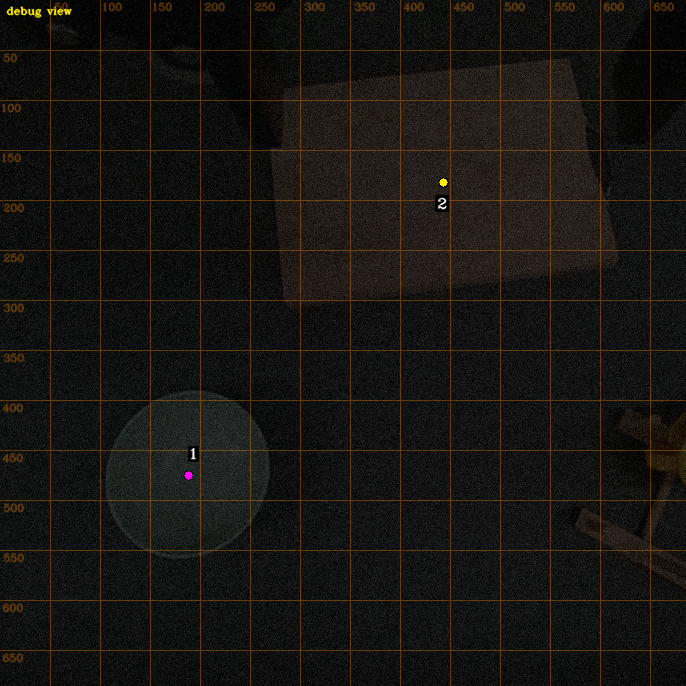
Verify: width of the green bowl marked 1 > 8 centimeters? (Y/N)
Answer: Y.
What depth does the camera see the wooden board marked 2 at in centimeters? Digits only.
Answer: 58
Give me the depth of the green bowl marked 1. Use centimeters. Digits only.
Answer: 51
